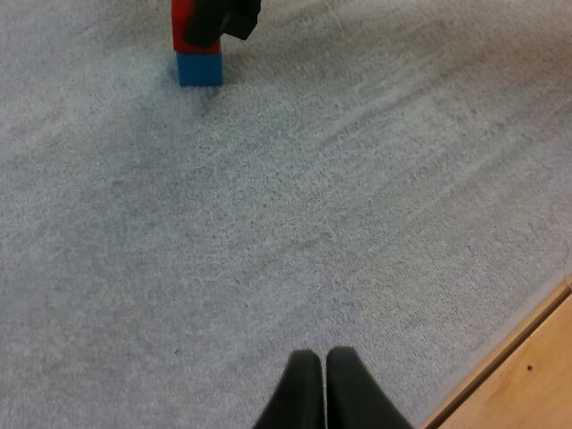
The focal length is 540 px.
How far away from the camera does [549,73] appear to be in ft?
1.83

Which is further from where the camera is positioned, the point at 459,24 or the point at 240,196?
the point at 459,24

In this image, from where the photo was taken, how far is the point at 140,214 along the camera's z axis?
44.3 centimetres

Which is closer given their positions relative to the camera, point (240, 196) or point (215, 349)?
point (215, 349)

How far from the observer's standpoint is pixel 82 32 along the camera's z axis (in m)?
0.54

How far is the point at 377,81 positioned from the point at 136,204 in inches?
10.25

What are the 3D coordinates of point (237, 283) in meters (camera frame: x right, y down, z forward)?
(-0.046, 0.046, 0.418)

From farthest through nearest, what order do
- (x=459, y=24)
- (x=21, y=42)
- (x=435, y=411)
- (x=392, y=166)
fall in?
(x=459, y=24)
(x=21, y=42)
(x=392, y=166)
(x=435, y=411)

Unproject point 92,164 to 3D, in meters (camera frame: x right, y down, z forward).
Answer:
(-0.173, -0.051, 0.465)

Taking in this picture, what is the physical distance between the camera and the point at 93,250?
16.70 inches

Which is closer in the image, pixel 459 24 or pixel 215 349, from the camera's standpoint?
pixel 215 349

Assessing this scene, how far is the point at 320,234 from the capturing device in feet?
1.46

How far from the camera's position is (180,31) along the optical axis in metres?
0.46

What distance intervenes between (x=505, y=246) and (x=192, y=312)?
10.16 inches

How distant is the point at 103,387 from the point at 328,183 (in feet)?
0.78

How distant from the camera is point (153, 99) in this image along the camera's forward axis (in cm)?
50.5

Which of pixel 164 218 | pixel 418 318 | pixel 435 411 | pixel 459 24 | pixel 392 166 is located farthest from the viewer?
pixel 459 24

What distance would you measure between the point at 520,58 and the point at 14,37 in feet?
1.67

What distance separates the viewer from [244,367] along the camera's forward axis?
0.39 meters

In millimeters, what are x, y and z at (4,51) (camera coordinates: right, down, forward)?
(-280, -166, 525)

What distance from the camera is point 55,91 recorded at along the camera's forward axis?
19.82 inches

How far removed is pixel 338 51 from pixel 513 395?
357mm

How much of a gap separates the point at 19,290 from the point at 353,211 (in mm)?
265
